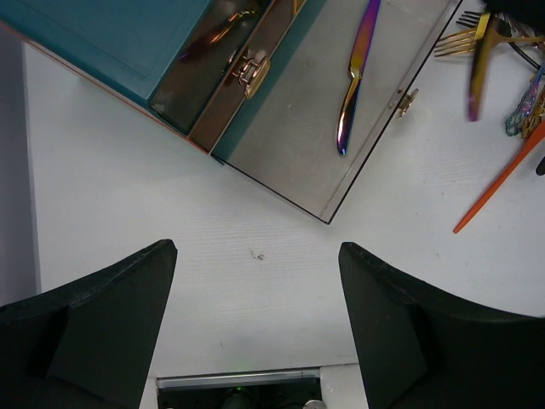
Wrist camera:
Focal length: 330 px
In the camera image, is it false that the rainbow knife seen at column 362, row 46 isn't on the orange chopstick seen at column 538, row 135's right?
no

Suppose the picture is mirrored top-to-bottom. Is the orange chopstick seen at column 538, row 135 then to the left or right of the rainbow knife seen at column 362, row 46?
right

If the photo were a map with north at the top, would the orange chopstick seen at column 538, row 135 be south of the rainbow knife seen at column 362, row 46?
yes

